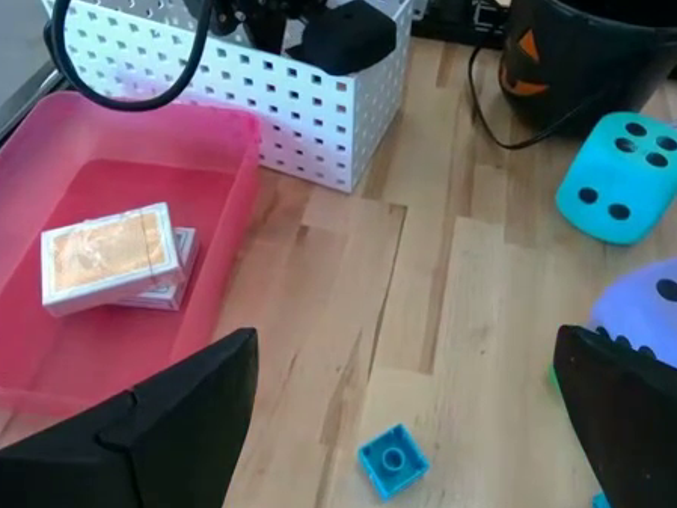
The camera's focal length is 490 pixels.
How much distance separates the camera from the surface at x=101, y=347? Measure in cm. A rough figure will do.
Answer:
36
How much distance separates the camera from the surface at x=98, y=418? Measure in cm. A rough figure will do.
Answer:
7
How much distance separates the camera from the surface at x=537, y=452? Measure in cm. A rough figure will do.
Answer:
31
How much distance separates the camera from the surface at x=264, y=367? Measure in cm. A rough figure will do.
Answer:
35
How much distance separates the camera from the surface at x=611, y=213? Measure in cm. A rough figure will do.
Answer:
39
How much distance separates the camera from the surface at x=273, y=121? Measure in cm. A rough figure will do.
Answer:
41
